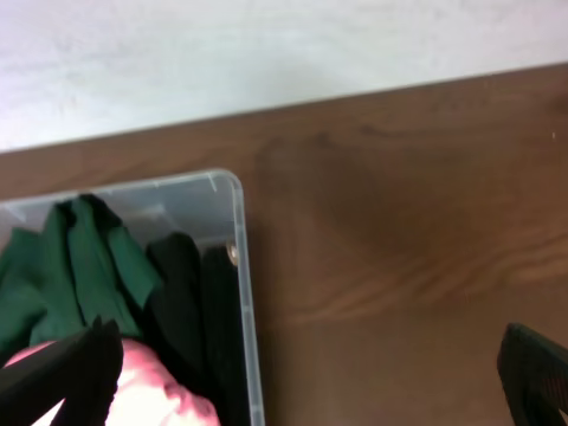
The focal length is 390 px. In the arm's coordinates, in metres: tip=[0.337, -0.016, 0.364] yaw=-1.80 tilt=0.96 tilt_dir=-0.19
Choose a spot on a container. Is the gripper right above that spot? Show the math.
Container: pixel (189, 202)
Spot straight below the gripper: (330, 415)
Gap right in the picture ≈ -0.155 m
Gap up in the picture ≈ 0.211 m
Picture right, in the arm's axes = (cos(yaw), sin(yaw)) = (cos(-1.80), sin(-1.80)) = (-0.227, -0.974)
Picture up, in the arm's axes = (-sin(yaw), cos(yaw)) = (0.974, -0.227)
Move = gap right · picture right + gap up · picture up = -0.155 · (-0.227, -0.974) + 0.211 · (0.974, -0.227) = (0.241, 0.103) m
Target = tip + move = (0.337, -0.016) + (0.241, 0.103) = (0.578, 0.087) m
Length of the move = √(0.241² + 0.103²) = 0.262 m
Lined up (within 0.02 m)? 0.262 ≥ 0.02, so no
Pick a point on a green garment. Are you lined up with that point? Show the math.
Green garment: pixel (73, 273)
Spot straight below the gripper: (330, 415)
Gap right in the picture ≈ -0.216 m
Gap up in the picture ≈ 0.099 m
Picture right, in the arm's axes = (cos(yaw), sin(yaw)) = (cos(-1.80), sin(-1.80)) = (-0.227, -0.974)
Picture up, in the arm's axes = (-sin(yaw), cos(yaw)) = (0.974, -0.227)
Move = gap right · picture right + gap up · picture up = -0.216 · (-0.227, -0.974) + 0.099 · (0.974, -0.227) = (0.145, 0.188) m
Target = tip + move = (0.337, -0.016) + (0.145, 0.188) = (0.482, 0.172) m
Length of the move = √(0.145² + 0.188²) = 0.237 m
Lined up (within 0.02 m)? 0.237 ≥ 0.02, so no
